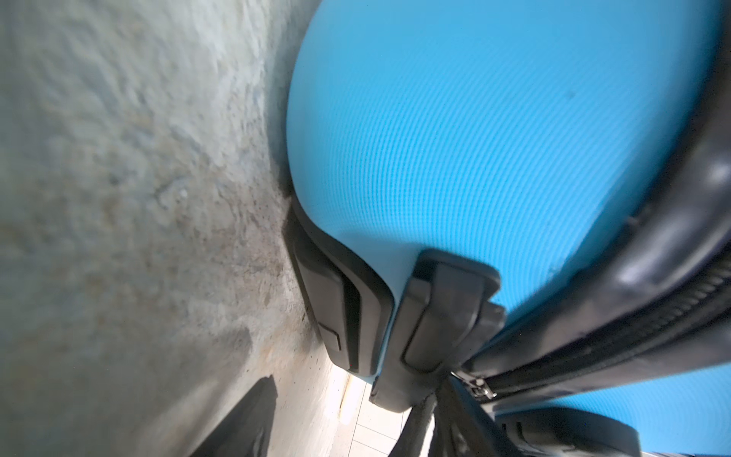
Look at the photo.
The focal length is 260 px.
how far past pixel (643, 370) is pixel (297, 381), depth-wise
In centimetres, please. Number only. 10.5
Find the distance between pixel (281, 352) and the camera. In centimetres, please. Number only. 12.8
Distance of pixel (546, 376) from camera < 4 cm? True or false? false
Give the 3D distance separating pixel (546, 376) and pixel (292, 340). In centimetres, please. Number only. 11.3
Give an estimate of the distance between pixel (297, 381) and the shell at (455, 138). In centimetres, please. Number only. 16.6
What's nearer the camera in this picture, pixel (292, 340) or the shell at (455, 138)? shell at (455, 138)
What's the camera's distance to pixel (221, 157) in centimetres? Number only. 6.2
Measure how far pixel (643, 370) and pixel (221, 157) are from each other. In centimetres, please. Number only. 11.4
